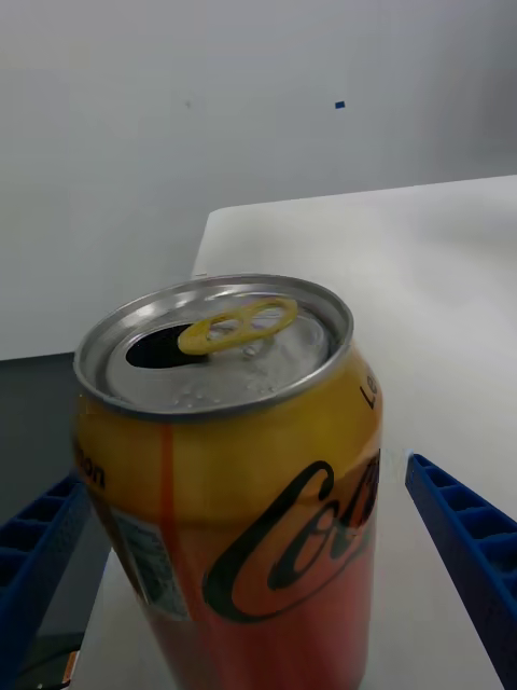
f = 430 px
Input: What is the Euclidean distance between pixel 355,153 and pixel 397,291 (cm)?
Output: 117.3
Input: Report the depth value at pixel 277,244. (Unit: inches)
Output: 20.8
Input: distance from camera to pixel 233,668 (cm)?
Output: 9.1
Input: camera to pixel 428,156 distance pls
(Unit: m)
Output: 1.379
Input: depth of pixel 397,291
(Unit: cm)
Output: 38.2
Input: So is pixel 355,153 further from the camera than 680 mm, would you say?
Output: yes
